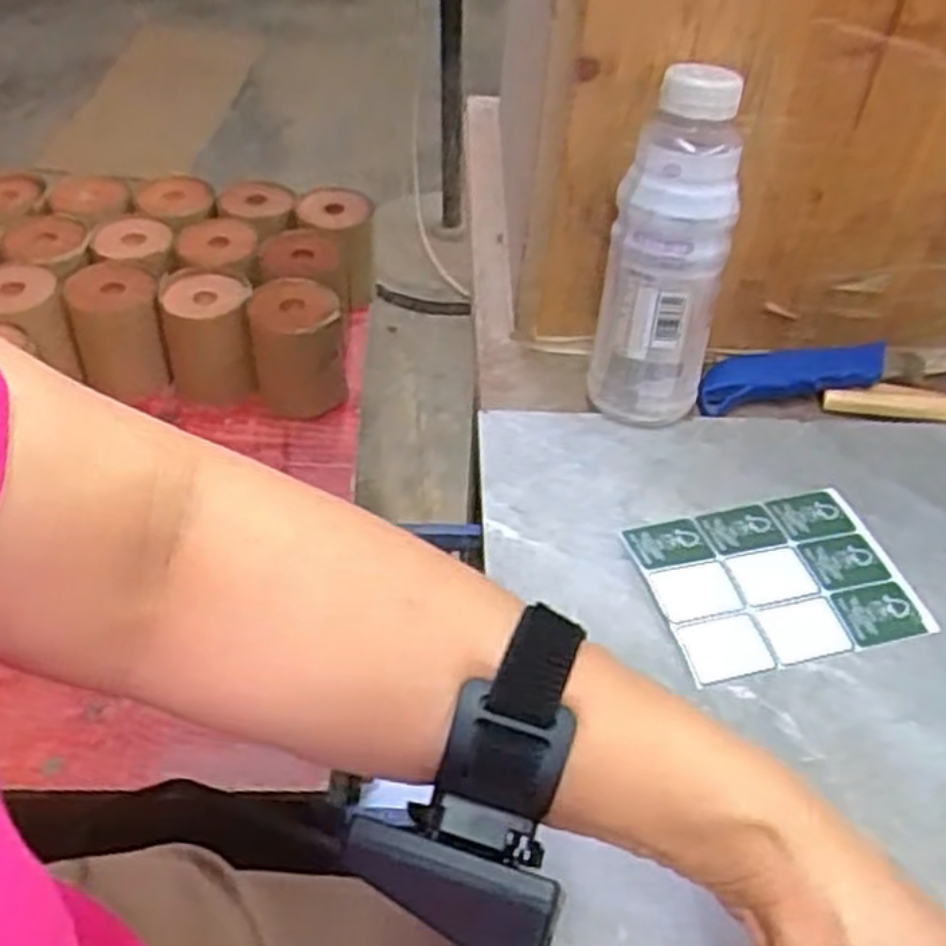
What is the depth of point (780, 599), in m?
0.494
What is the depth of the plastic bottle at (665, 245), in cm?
53.0
